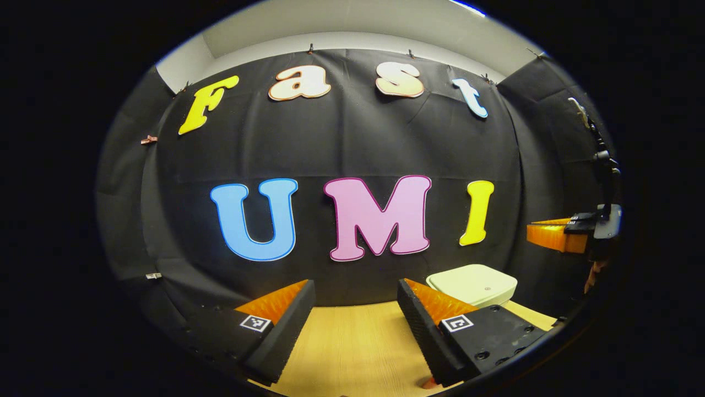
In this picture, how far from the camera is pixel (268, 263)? 21.8in
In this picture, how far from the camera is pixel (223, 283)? 21.6in
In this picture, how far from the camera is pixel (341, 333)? 18.4in
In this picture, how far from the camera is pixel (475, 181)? 22.2in
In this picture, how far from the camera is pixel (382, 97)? 20.6in
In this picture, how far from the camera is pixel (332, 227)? 21.6in
